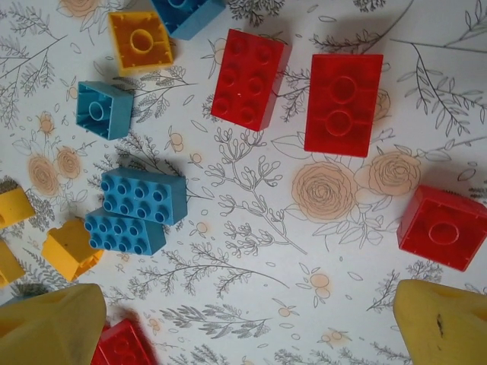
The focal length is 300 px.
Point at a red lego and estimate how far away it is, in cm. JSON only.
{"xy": [344, 87], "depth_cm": 14.2}
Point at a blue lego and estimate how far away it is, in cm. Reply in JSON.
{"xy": [103, 112], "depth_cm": 20.2}
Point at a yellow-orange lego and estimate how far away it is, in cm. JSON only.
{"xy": [68, 251], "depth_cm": 25.2}
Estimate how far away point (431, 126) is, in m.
0.153
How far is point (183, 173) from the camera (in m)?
0.220
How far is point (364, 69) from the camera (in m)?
0.135
